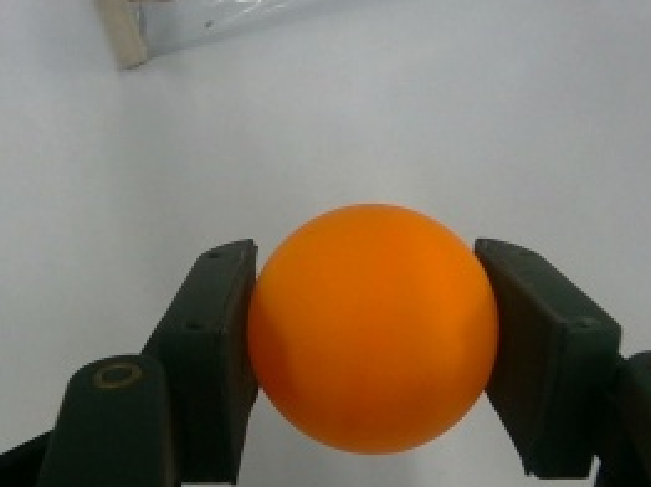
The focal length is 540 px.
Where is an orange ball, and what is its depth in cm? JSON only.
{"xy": [373, 301], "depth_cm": 8.4}
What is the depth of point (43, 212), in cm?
19.1
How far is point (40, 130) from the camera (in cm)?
19.4
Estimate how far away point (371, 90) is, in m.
0.189
